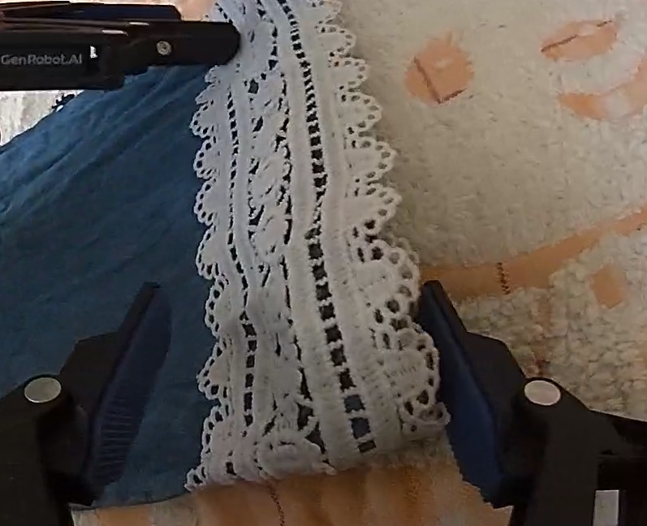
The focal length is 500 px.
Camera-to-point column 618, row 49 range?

about 12.2 cm

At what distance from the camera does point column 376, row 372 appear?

about 9.5 cm

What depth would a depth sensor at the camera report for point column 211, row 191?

about 15.5 cm

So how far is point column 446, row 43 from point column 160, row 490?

about 16.4 cm

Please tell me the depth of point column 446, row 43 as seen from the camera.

about 15.1 cm

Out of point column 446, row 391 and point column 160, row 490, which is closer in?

point column 446, row 391

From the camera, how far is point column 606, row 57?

about 12.3 cm

